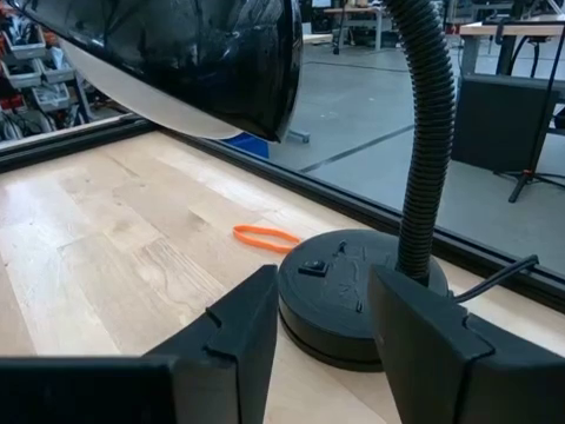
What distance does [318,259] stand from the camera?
0.989 feet

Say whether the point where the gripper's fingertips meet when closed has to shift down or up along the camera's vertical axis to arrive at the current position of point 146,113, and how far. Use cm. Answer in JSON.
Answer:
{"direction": "up", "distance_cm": 6.1}

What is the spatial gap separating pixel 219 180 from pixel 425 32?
365mm

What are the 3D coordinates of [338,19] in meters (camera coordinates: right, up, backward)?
(0.937, 3.222, -6.358)

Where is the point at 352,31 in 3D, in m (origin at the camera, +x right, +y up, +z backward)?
(1.178, 3.038, -6.387)

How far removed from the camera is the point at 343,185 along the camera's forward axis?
2306 millimetres

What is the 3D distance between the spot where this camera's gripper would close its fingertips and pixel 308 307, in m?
0.155

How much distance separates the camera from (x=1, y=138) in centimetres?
185.4

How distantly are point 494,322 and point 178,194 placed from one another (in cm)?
37.1

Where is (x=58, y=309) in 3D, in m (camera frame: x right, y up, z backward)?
(-0.186, -0.081, -0.314)

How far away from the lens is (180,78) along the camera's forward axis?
149 mm

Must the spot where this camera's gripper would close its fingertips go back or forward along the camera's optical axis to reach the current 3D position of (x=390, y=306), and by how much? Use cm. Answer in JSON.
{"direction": "back", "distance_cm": 2.2}

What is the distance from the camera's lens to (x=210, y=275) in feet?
1.117

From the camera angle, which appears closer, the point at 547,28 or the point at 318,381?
the point at 318,381

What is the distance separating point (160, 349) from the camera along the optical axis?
0.061 metres

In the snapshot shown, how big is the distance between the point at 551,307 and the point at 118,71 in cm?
31.8

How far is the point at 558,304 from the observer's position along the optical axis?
275mm

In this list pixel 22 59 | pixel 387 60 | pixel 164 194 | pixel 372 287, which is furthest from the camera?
pixel 387 60

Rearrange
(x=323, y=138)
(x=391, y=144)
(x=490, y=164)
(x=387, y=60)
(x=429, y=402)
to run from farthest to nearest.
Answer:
(x=387, y=60), (x=323, y=138), (x=391, y=144), (x=490, y=164), (x=429, y=402)

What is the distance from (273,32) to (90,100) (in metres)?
2.315

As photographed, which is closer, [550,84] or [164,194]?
[164,194]

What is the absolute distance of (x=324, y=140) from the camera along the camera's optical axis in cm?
301.7

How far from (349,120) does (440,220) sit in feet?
5.505

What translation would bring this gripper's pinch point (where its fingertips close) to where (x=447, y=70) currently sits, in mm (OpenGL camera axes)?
(74, 92, -86)

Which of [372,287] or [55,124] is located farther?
[55,124]

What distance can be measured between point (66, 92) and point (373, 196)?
1722mm

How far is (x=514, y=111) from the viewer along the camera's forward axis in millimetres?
2209
